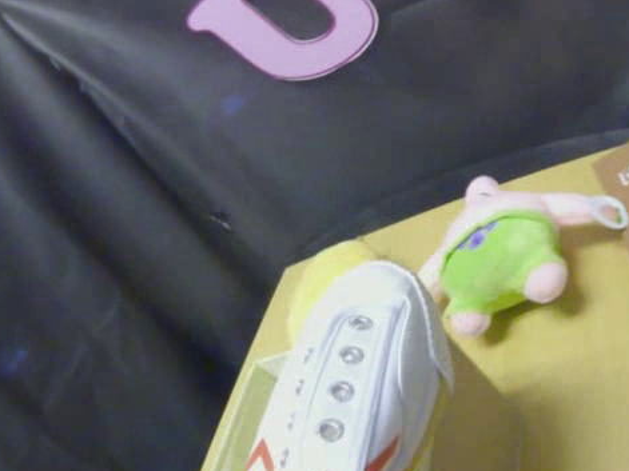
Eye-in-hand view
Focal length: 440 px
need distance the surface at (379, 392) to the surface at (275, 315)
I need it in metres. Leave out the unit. 0.672
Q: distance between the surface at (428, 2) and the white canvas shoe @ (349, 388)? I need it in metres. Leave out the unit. 0.702
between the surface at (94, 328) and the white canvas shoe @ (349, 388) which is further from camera surface at (94, 328)
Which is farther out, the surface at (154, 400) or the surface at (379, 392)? surface at (154, 400)
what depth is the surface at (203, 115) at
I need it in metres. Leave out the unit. 0.891
